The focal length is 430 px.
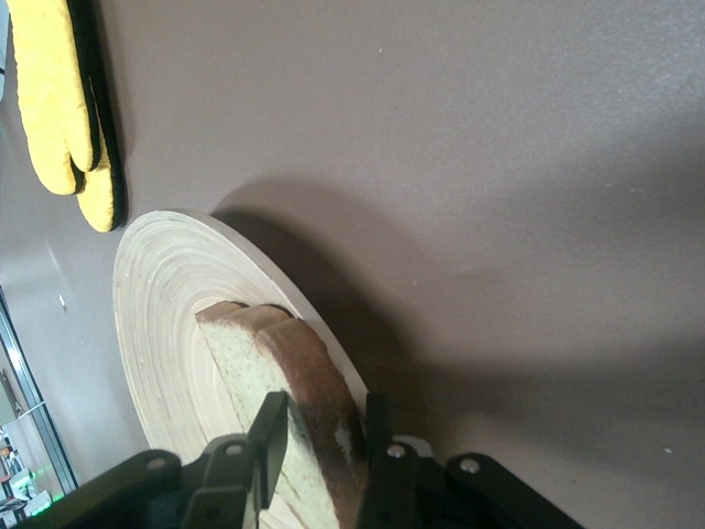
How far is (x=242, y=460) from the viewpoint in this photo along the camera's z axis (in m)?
0.115

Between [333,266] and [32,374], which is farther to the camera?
[32,374]

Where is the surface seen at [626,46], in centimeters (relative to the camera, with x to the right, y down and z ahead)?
(7.1, -5.8, 11.1)

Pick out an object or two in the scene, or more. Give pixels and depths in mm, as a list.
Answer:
- plate (166, 297): 301 mm
- bread (269, 364): 170 mm

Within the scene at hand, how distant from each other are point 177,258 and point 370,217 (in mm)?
140

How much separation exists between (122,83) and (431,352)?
303 millimetres

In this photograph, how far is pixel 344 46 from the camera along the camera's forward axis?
0.172m

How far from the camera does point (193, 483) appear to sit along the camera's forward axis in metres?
0.111

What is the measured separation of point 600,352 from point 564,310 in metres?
0.017

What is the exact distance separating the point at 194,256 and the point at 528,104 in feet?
0.637

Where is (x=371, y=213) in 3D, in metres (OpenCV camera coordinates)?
(0.007, -0.023, 0.186)

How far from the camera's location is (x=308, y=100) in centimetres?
19.4

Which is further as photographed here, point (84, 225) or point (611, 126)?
point (84, 225)

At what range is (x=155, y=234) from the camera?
25.3 centimetres

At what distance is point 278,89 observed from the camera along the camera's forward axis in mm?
206

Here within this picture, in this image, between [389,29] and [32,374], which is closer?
[389,29]

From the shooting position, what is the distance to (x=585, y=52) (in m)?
0.118

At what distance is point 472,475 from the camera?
106 mm
